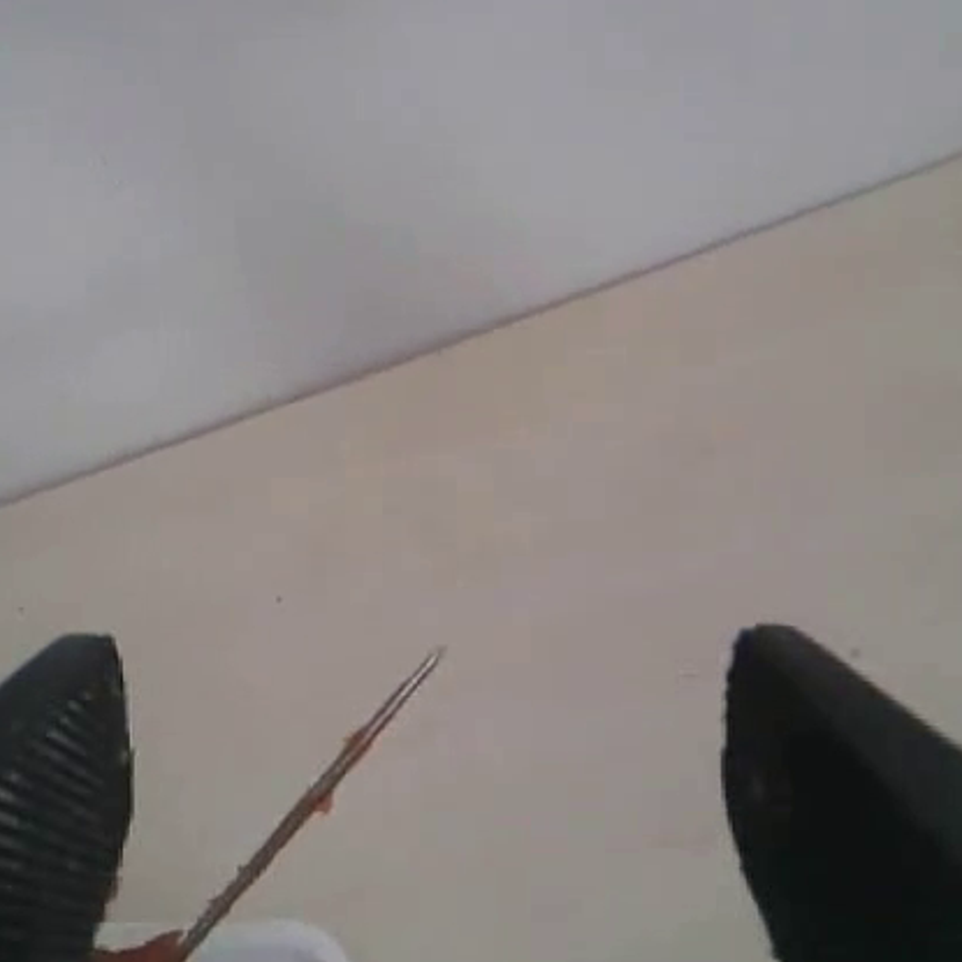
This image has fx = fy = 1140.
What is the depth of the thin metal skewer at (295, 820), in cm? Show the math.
True span ≈ 12.2 cm
Opposite edges: (181, 955), (442, 647)
Span in pixels = √((442 - 181)² + (955 - 647)²) = 404 px
Distance = focal length · true span / span in pixels = 1140 · 12.2 / 404 = 34.4 cm
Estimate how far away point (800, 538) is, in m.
0.341
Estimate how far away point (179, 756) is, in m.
0.402
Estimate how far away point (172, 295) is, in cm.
43.8
